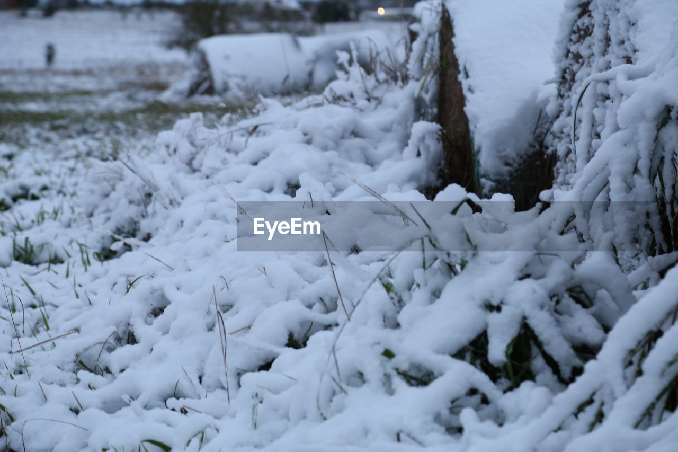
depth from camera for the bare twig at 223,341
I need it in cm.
Roughly 90.9 centimeters.

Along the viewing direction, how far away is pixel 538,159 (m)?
Maybe 1.216 meters.

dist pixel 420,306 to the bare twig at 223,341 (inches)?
They're about 11.6 inches apart.

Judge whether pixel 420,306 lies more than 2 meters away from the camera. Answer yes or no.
No.

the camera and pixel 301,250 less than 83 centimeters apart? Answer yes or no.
No.

